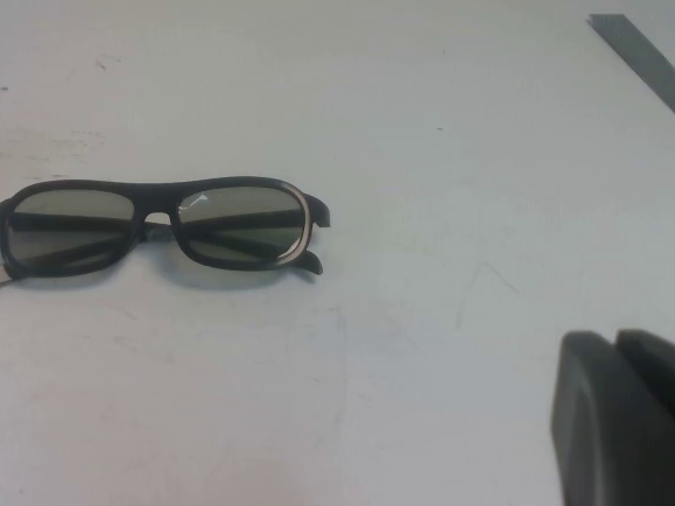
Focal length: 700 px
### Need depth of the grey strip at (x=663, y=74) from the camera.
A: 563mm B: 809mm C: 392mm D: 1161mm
A

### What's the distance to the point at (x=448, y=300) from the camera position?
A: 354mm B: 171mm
A

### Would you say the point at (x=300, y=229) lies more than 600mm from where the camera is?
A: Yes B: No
B

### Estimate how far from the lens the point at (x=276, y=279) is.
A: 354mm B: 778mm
A

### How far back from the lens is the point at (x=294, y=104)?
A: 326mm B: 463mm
B

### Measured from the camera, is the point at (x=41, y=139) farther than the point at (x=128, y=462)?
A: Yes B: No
A

